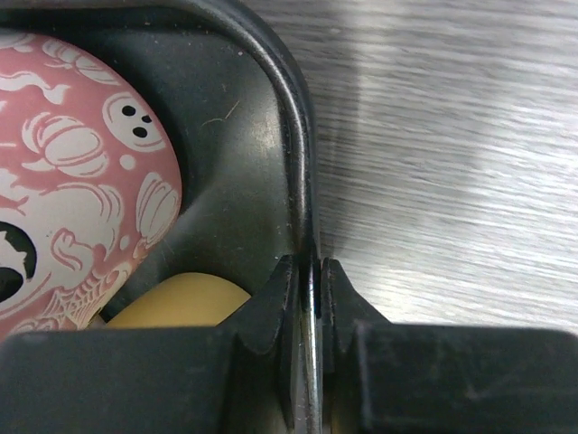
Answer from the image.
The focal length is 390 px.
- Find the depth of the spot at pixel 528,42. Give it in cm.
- 9.5 cm.
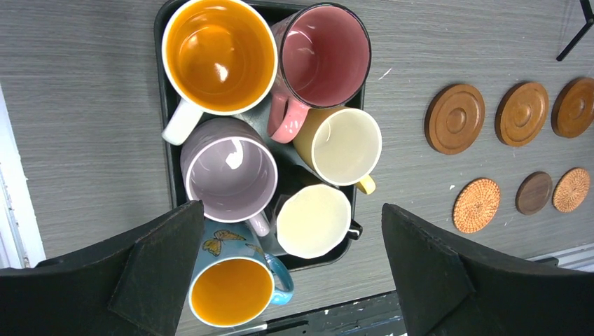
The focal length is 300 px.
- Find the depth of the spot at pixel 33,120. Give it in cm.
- 30.3 cm.
